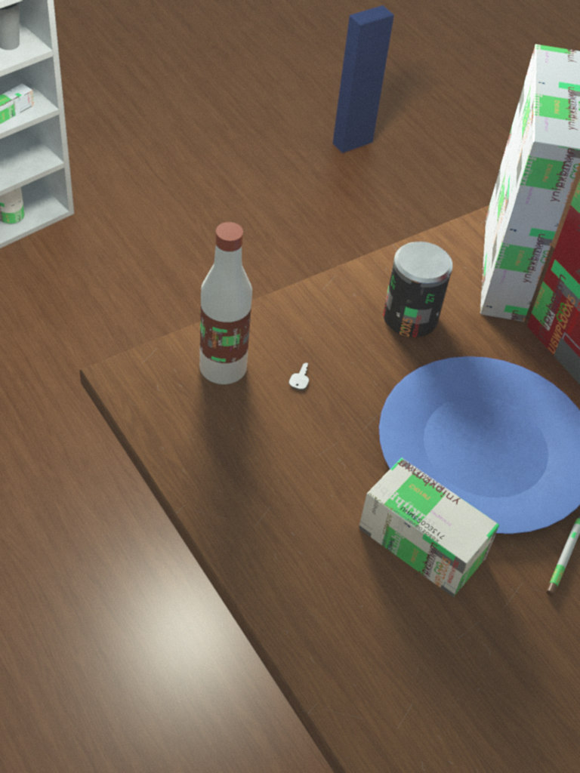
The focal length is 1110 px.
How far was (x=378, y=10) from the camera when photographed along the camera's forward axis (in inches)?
112.65

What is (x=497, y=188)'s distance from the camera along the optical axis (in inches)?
60.93

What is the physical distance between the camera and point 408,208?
301.2cm

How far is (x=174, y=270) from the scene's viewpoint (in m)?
2.794

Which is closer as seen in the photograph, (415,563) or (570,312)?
(415,563)

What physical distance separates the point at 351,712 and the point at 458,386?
0.458m

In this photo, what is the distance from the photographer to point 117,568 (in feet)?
7.367

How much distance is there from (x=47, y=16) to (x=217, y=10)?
47.52 inches

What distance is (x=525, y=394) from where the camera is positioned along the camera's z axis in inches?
55.13

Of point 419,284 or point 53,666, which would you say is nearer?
point 419,284

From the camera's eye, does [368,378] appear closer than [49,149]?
Yes

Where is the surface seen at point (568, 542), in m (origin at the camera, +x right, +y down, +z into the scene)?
(0.319, 0.179, 1.267)

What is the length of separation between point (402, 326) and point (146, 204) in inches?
64.43

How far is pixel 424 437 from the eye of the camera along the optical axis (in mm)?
1352

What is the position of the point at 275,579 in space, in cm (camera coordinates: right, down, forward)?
(-1.6, 21.2, 121.7)

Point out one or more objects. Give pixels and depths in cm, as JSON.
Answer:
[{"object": "plate", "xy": [488, 438], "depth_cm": 135.8}, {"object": "box", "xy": [427, 526], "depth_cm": 118.9}]

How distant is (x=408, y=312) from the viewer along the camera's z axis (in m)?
1.422

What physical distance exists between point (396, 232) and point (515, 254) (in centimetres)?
156.1
